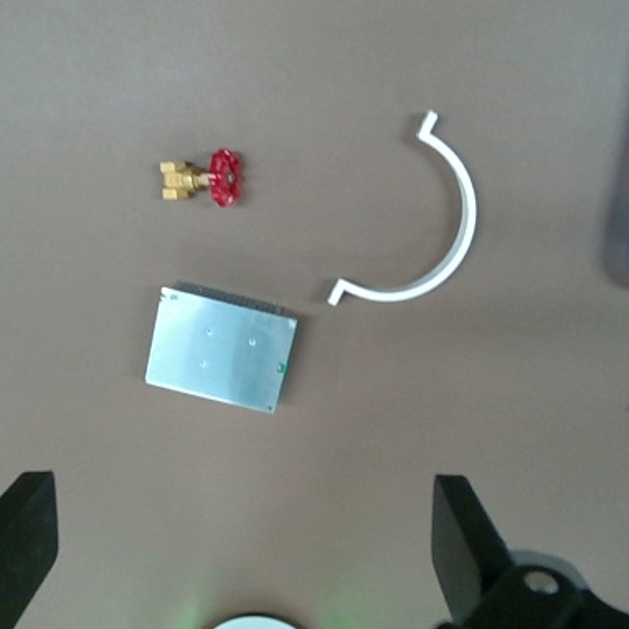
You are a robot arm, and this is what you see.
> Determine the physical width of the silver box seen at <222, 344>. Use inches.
Just about 5.1 in.
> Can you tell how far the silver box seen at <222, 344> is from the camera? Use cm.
It's roughly 60.7 cm from the lens.
